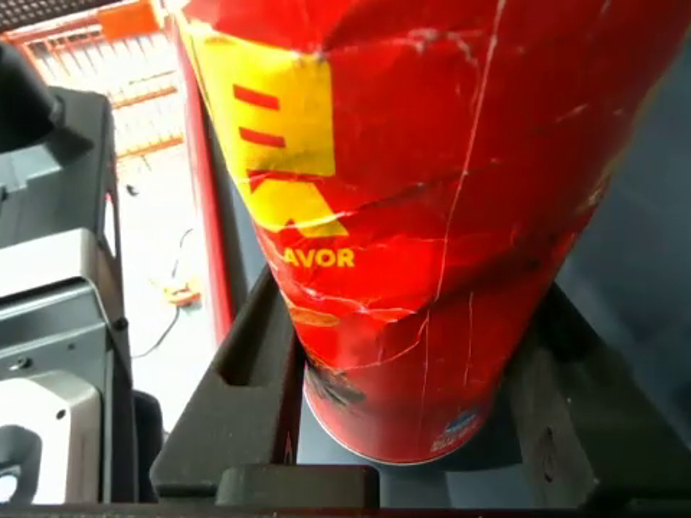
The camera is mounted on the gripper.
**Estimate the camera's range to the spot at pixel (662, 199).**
That's 0.219 m.

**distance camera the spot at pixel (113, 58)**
0.736 m, roughly.

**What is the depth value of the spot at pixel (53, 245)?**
It's about 0.338 m away.

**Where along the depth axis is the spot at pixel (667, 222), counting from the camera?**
0.211 m or so.

